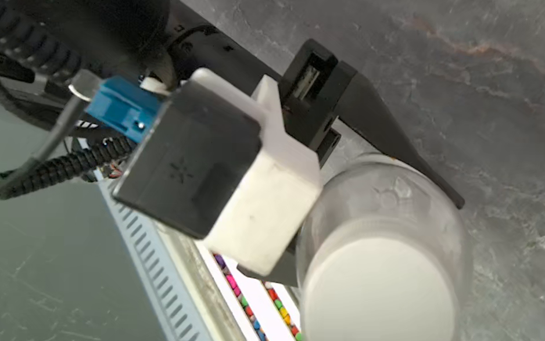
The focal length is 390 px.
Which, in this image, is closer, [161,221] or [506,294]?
[161,221]

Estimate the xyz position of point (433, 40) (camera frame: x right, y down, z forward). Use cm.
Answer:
(15.1, -11.4, 33.7)

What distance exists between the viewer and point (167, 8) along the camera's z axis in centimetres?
19.7

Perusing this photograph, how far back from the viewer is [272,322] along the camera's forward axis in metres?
0.383

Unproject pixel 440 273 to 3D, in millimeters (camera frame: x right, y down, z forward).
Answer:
(39, 22, 84)

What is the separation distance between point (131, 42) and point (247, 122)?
0.100 m

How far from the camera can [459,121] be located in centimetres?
31.5

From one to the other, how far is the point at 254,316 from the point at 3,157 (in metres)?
0.418

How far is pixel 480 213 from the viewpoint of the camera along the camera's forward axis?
11.69 inches

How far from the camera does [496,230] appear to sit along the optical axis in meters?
0.289

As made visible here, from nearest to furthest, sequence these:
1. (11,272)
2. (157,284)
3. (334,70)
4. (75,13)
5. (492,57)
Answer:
(75,13) → (334,70) → (492,57) → (157,284) → (11,272)

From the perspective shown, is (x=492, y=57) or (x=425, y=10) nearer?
(x=492, y=57)

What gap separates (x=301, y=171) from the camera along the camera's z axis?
10.6cm

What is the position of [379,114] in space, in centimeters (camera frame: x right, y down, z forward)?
(5.0, -2.4, 17.3)

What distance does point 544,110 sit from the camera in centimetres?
28.0

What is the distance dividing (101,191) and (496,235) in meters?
0.433

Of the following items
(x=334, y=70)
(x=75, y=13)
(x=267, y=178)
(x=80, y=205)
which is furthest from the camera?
(x=80, y=205)

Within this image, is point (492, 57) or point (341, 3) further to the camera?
point (341, 3)

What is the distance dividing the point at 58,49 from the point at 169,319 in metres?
0.369

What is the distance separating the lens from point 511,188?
0.286m

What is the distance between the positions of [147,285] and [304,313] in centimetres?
39.3

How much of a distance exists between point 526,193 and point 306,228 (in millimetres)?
258

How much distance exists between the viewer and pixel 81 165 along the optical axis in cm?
18.4
